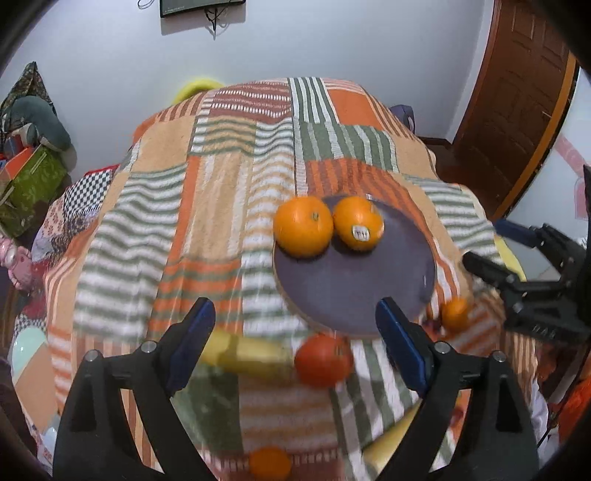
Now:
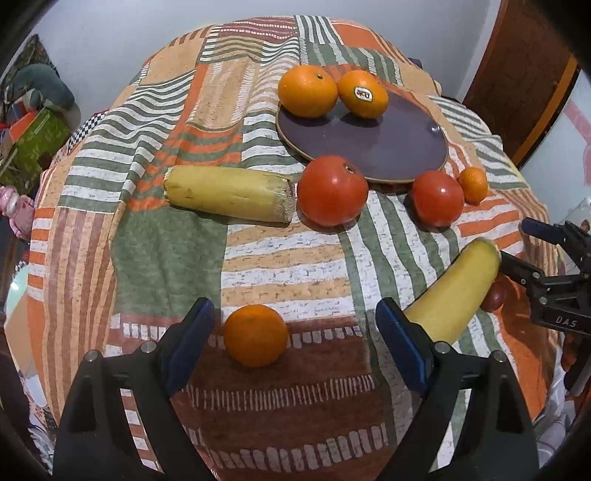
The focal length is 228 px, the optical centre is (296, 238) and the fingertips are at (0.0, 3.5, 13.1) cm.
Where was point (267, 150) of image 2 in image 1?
[266, 302]
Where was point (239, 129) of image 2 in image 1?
[237, 271]
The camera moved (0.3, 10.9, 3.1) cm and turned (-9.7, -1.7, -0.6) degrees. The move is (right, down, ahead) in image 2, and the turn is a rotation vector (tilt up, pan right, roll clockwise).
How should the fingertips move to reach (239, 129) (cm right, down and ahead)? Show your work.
Same point in image 1: (237, 271)
Lens distortion: too large to triangulate
Depth ≈ 21.8 cm
Right of the camera ≈ -6.1 cm
Down from the camera ≈ -11.6 cm
Offset = (right, down, depth) - fingertips = (-6.1, -11.6, 21.8) - (0.0, 3.5, 13.1) = (-6.1, -15.1, 8.7) cm
Between the fingers? no
